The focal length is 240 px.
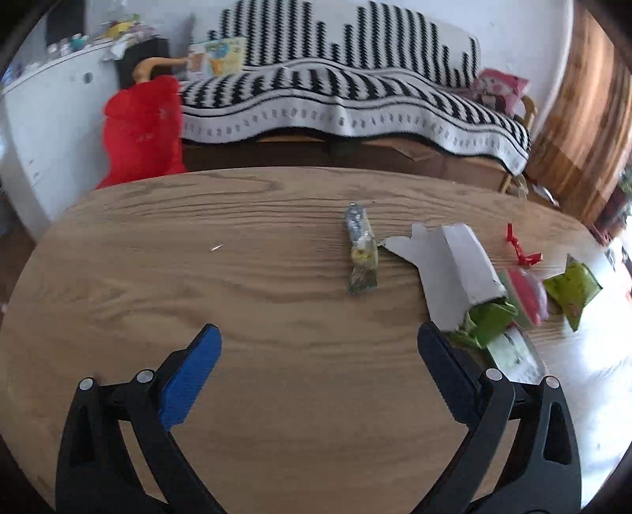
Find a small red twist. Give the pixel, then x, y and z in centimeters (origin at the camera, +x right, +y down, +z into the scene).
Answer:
(520,251), at (24.5, -0.7, 21.9)

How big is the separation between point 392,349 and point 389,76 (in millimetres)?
1258

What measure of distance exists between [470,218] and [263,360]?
0.932 feet

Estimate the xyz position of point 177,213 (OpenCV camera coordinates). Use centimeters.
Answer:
(-16.0, -5.1, 24.4)

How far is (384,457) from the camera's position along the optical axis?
0.368 feet

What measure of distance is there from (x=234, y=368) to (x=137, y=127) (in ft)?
2.81

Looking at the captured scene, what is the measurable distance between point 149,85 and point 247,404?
886 millimetres

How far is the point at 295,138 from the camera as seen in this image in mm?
723

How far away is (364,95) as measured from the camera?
63.6cm

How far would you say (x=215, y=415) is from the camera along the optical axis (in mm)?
125

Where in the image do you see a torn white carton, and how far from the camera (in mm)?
(454, 269), 168 mm

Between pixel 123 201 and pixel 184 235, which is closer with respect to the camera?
pixel 184 235

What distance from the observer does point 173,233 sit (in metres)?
0.22

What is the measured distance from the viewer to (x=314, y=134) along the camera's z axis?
70.9 centimetres

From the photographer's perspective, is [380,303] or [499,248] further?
[499,248]

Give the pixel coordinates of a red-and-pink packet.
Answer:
[527,297]

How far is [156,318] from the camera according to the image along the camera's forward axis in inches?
6.48

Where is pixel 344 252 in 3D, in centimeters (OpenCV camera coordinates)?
(2.4, -0.5, 21.8)

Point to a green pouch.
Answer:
[573,289]

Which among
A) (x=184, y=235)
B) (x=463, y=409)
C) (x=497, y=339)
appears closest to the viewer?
(x=463, y=409)

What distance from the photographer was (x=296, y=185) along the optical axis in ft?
0.91
